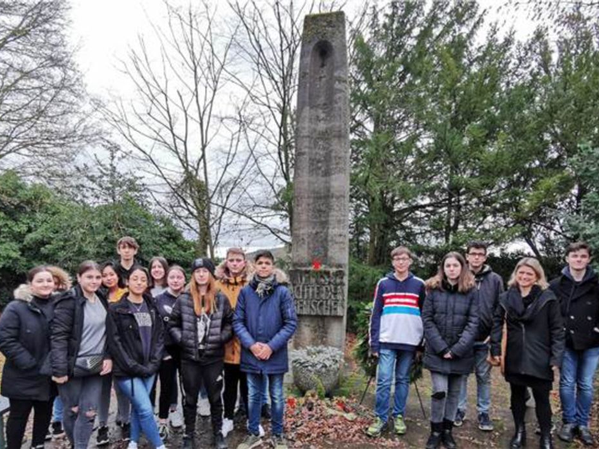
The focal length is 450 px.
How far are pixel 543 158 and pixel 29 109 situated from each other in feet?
50.8

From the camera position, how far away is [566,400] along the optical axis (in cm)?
457

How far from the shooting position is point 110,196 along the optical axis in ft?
39.5

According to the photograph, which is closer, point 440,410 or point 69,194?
point 440,410

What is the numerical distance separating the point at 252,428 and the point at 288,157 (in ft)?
36.1

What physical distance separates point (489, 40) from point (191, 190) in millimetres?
10232

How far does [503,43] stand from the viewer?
13277 millimetres

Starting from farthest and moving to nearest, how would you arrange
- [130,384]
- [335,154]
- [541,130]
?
1. [541,130]
2. [335,154]
3. [130,384]

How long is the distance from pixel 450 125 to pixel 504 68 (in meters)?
3.39

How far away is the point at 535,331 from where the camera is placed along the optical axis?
161 inches

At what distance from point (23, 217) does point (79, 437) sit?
1022 cm

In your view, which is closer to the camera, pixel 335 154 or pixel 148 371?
pixel 148 371

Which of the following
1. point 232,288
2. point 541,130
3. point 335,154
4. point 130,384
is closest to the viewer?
point 130,384

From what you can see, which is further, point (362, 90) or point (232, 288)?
point (362, 90)

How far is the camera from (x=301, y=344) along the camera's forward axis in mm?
6653

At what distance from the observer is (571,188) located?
11.4 meters

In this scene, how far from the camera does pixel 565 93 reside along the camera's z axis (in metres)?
11.2

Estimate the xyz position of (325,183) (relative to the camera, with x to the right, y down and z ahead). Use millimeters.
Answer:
(393, -602, 6709)

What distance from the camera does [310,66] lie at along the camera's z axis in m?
6.97

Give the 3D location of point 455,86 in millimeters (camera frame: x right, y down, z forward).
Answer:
(4122, -3626, 11902)

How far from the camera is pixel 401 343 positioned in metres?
4.55

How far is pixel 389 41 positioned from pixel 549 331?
11.3m

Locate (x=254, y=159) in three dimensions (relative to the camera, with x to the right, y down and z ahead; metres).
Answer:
(-1.52, -2.23, 15.54)
